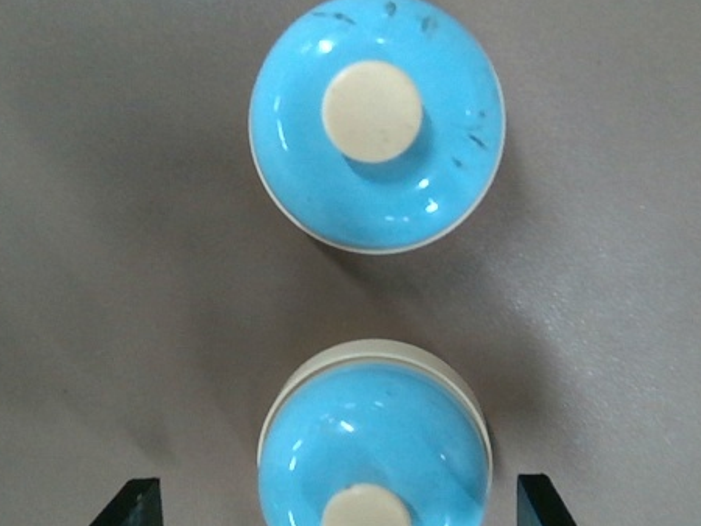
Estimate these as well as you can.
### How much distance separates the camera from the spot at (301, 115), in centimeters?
Its depth is about 12.6cm.

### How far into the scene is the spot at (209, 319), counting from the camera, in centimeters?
Around 17.0cm.

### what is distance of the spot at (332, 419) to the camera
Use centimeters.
Depth: 13.7cm.

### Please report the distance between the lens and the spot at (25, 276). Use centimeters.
About 17.4cm.

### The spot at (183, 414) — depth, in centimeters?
I'd estimate 17.4cm.

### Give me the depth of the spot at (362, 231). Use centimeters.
Depth: 13.5cm.

